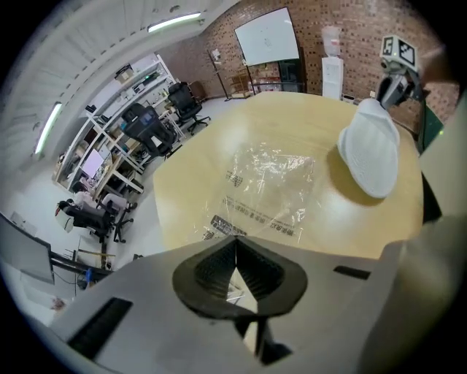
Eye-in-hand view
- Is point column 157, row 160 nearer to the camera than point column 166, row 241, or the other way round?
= point column 166, row 241
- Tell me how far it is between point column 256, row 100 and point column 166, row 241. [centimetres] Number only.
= 53.1
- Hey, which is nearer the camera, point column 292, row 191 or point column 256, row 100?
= point column 292, row 191
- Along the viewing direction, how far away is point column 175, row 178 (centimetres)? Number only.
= 26.7
